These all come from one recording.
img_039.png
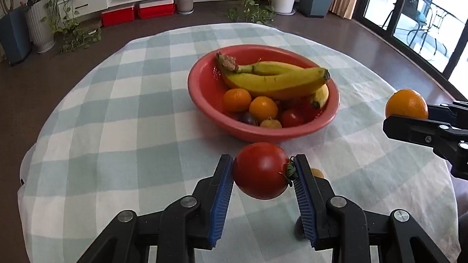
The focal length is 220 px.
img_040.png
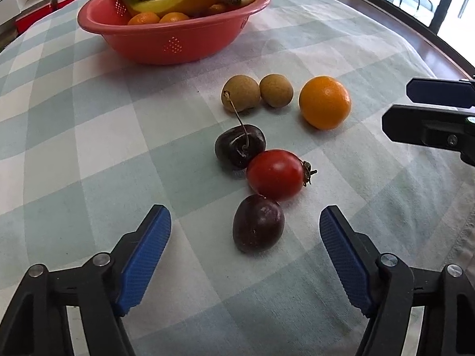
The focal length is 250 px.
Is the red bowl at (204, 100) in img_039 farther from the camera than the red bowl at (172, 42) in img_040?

Yes.

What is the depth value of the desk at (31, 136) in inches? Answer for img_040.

Around 6.2 inches.

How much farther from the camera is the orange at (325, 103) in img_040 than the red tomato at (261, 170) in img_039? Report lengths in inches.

2.4 inches.

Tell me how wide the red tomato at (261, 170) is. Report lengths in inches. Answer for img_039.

Around 1.1 inches.

